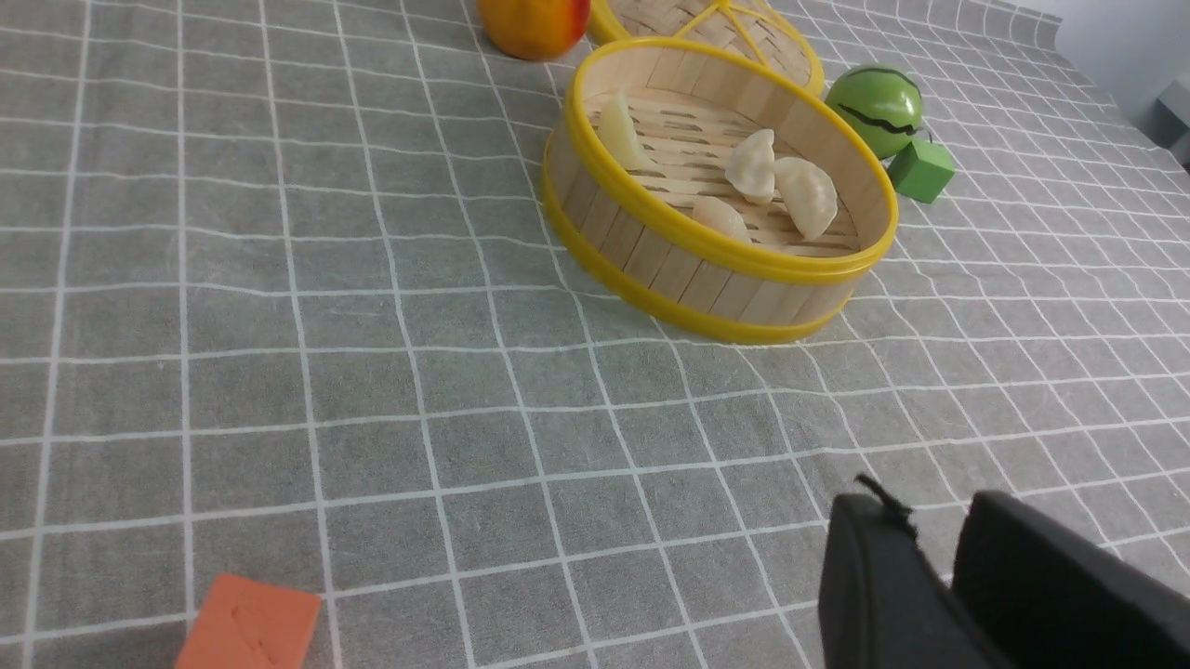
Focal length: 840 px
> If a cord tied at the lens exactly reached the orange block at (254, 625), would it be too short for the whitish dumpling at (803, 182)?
Yes
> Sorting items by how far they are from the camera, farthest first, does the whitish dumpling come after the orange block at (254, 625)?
No
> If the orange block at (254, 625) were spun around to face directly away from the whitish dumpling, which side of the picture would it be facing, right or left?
Left
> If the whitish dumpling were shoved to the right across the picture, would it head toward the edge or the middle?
The edge
